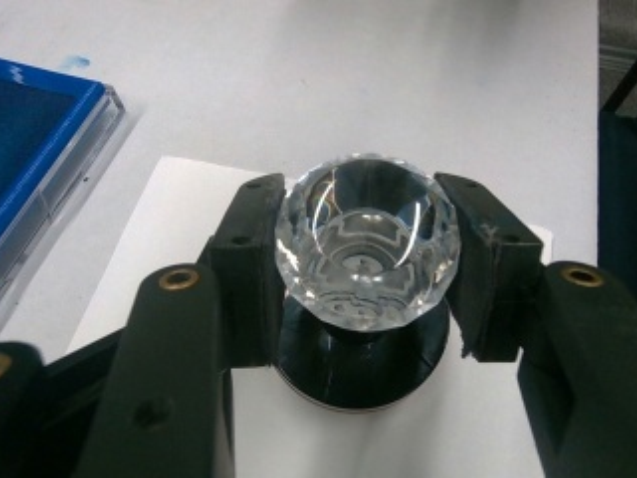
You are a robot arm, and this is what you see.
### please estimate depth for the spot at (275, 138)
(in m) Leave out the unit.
0.176

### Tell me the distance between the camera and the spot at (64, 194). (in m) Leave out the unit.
0.164

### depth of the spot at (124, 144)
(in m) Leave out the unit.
0.177

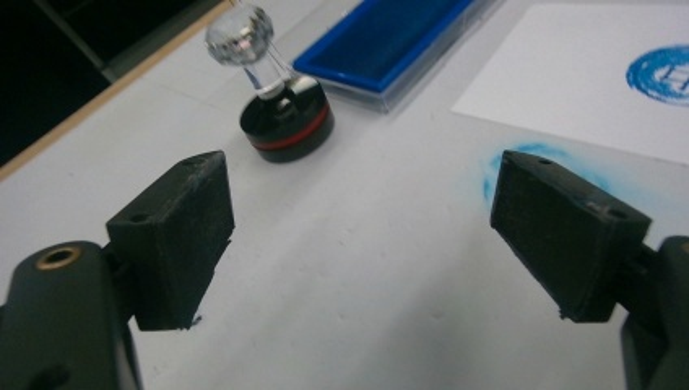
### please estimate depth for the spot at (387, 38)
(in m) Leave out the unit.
0.227

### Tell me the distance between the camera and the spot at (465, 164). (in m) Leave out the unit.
0.165

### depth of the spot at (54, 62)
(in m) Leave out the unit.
1.304

